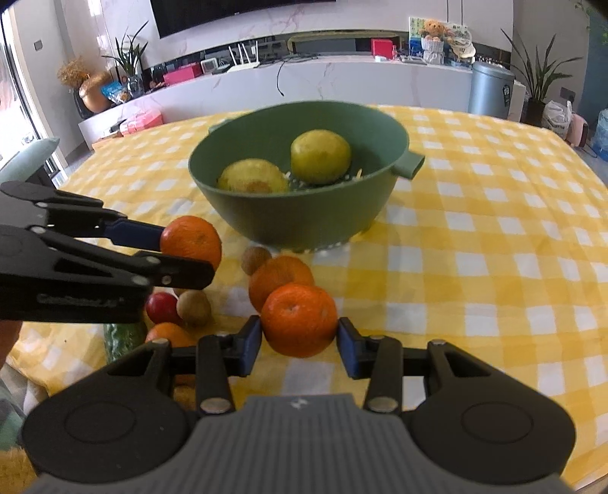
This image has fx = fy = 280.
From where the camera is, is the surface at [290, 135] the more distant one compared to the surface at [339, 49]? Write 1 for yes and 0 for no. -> 0
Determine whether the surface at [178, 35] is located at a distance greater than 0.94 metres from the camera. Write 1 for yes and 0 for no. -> 1
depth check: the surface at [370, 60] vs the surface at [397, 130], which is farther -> surface at [370, 60]
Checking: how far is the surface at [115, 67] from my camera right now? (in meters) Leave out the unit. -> 1.56
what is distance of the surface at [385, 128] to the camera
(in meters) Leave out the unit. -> 0.26
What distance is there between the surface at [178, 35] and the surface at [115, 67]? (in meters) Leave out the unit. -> 0.65
